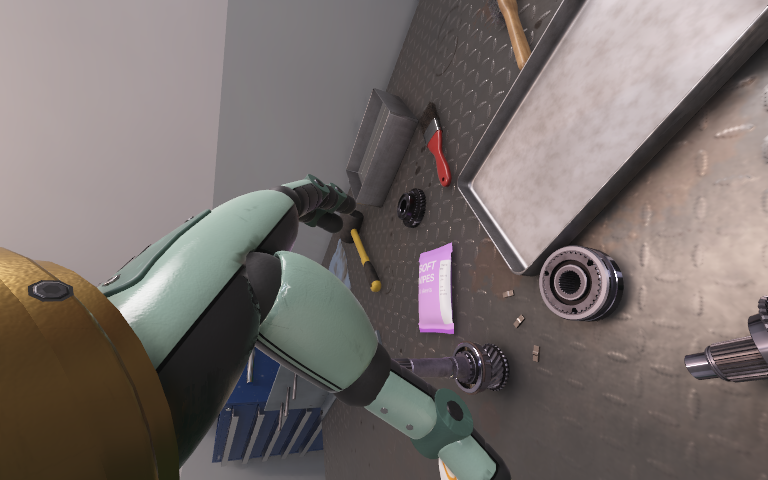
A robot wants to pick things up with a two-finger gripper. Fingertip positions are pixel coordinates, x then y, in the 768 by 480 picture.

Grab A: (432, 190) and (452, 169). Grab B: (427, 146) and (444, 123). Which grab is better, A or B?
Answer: B

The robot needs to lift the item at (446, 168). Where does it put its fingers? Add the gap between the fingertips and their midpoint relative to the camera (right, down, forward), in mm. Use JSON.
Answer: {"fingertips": [[427, 152], [446, 130]], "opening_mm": 72, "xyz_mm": [111, -206, 690]}

